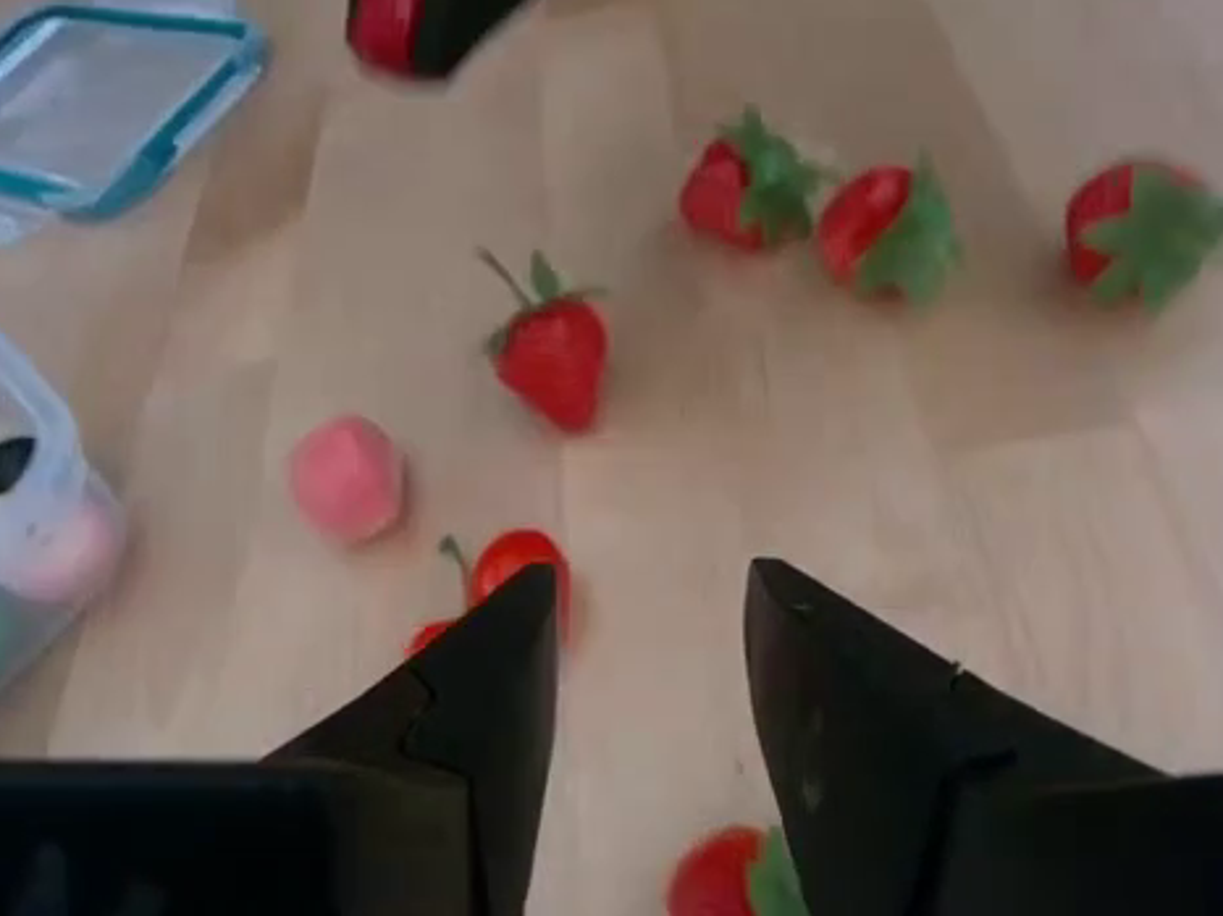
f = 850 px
1 centimetre wide hole, the green-capped strawberry located at <891, 248> pass or not
Answer: No
